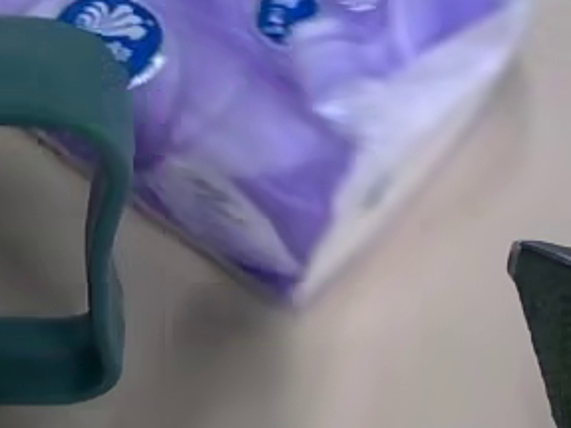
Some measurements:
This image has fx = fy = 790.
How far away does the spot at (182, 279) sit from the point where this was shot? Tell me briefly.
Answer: The camera is separated from the spot at (182, 279) by 15 centimeters.
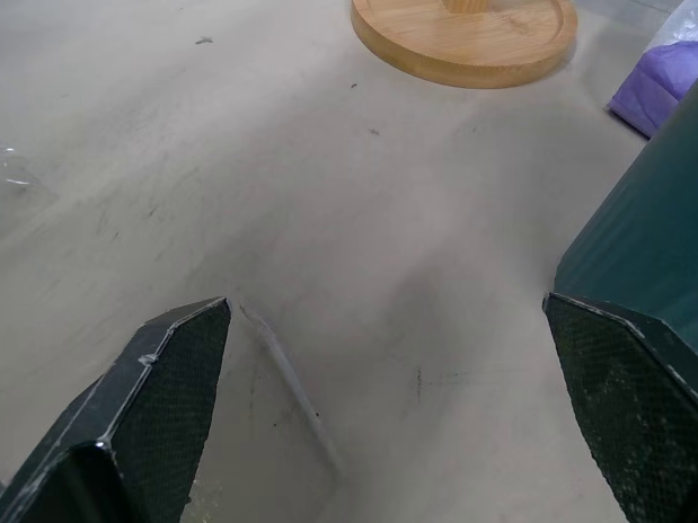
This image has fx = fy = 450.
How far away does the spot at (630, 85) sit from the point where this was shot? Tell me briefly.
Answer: The camera is separated from the spot at (630, 85) by 20 centimeters.
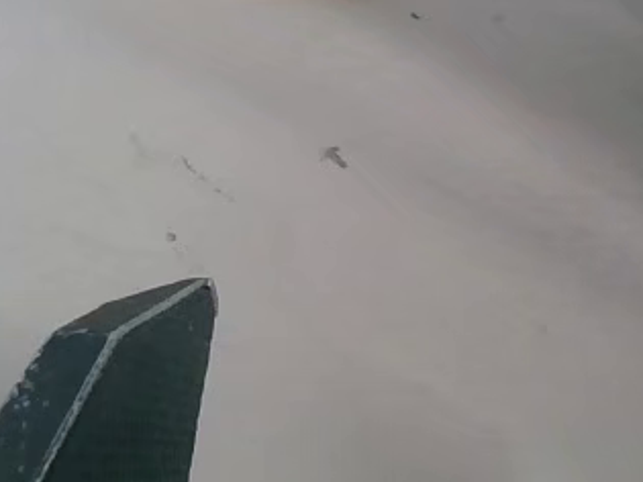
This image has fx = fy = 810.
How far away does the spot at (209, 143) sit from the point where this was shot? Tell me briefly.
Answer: The camera is separated from the spot at (209, 143) by 20 centimeters.
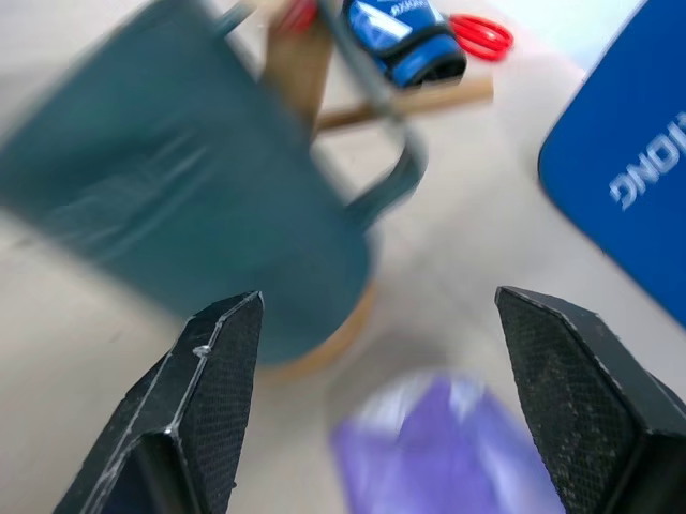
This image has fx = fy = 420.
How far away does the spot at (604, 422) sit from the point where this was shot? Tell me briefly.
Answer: The camera is separated from the spot at (604, 422) by 6 centimeters.
